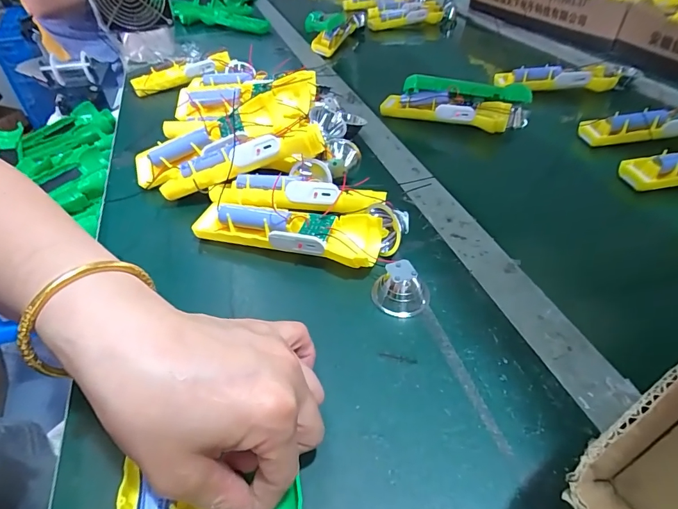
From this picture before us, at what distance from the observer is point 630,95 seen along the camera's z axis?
0.615 m

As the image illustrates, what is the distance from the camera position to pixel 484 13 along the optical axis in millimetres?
964

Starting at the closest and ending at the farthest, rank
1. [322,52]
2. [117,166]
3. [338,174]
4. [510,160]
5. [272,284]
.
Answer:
[272,284], [338,174], [117,166], [510,160], [322,52]

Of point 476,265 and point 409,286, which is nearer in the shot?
point 409,286

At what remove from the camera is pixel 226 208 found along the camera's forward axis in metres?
0.356

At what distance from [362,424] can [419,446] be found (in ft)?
0.115

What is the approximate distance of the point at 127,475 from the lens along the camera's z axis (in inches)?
8.21

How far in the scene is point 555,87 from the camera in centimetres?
60.9

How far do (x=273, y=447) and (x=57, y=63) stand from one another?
1069 millimetres

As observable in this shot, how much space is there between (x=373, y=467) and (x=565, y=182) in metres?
0.419

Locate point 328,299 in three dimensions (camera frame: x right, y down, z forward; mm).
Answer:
(-8, 36, 318)

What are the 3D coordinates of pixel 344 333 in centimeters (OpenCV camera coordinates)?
(0.4, 5.8, 29.5)

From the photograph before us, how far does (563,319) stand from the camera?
0.295 meters

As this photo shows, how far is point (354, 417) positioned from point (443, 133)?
0.425 metres

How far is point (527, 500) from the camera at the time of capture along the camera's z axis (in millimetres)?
210

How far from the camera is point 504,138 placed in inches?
21.15

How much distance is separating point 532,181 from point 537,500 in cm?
39.7

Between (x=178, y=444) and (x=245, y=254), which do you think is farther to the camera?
(x=245, y=254)

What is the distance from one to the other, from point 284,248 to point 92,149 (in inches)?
21.44

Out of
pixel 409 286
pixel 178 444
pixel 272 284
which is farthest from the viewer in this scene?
pixel 272 284

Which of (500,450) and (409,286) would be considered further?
(409,286)

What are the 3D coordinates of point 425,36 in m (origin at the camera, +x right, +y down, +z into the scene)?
(0.198, -0.502, 0.923)

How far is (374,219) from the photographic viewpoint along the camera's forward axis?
13.59 inches
